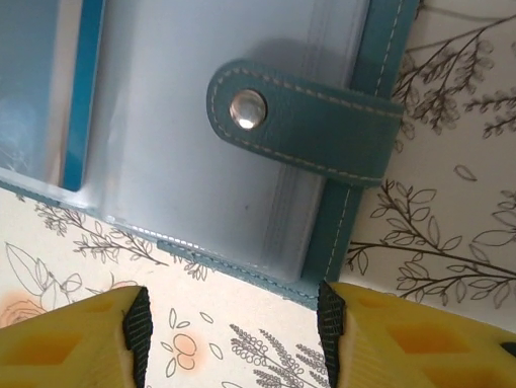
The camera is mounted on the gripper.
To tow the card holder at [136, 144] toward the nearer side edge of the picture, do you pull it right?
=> no
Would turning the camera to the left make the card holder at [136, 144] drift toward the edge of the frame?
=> no
